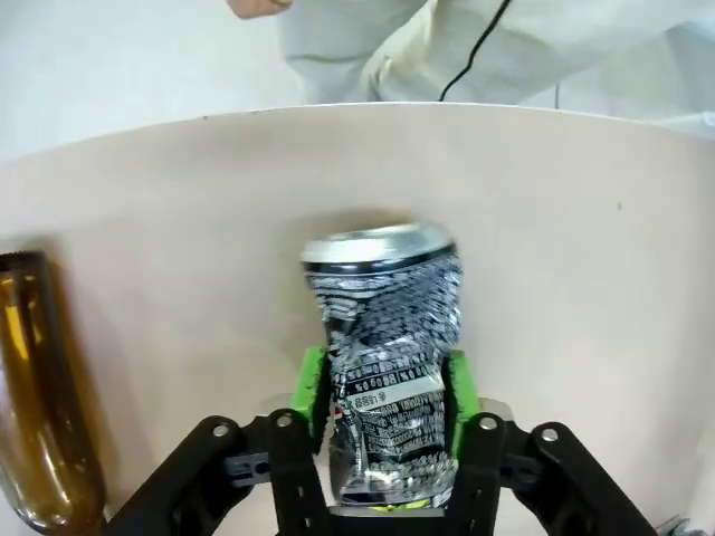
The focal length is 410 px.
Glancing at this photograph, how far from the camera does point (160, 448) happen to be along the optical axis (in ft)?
0.53

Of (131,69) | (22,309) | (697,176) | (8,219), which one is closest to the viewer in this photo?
(22,309)

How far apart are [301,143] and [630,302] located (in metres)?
0.19

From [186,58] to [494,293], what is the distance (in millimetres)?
1107

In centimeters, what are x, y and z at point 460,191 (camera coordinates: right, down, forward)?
(4.4, -3.5, 16.5)

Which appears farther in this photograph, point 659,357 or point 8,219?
point 659,357

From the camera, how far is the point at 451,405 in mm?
126

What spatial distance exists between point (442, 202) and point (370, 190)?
0.03 m

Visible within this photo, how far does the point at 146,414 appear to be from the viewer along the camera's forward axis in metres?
0.16

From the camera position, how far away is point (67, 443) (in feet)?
0.41

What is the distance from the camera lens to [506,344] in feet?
0.58

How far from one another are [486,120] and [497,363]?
11.0 cm

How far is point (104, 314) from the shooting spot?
0.493 ft

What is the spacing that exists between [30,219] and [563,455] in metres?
0.22

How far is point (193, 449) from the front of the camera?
92 millimetres

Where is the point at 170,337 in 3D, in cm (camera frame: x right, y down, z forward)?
(-7.8, 2.7, 15.6)

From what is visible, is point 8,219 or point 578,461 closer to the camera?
point 578,461

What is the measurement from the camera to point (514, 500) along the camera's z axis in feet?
0.64

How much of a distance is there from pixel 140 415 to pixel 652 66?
165.7 centimetres

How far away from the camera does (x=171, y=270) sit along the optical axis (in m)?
0.15

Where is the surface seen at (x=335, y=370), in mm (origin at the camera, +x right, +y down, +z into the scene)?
(-7, 32, 133)

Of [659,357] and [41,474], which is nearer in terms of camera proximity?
[41,474]

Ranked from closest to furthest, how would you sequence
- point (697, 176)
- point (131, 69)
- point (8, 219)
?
point (8, 219), point (697, 176), point (131, 69)
